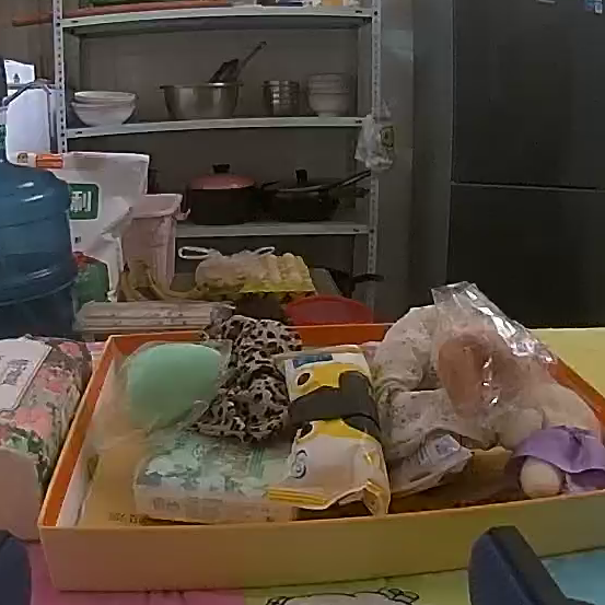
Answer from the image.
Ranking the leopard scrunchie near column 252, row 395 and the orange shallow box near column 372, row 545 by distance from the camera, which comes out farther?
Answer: The leopard scrunchie is further away.
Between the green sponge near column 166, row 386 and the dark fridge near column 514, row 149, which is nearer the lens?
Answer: The green sponge sits closer.
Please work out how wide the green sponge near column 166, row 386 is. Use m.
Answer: Approximately 0.047 m.
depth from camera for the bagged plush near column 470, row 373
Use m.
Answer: About 0.298 m from the camera.
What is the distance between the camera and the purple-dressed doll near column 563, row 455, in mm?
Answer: Roughly 292 mm.
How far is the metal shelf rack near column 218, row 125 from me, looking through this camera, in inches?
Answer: I'd estimate 79.5 in.
